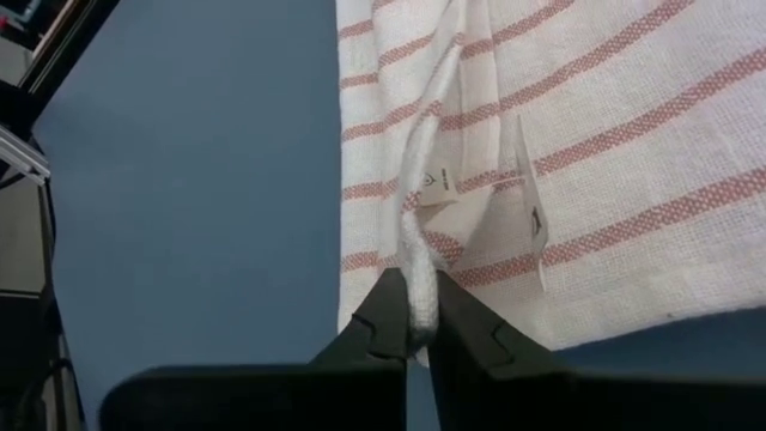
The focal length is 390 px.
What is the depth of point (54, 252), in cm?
32.6
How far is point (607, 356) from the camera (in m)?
0.120
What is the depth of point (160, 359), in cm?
22.1
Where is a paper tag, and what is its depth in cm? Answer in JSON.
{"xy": [437, 193], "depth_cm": 13.5}
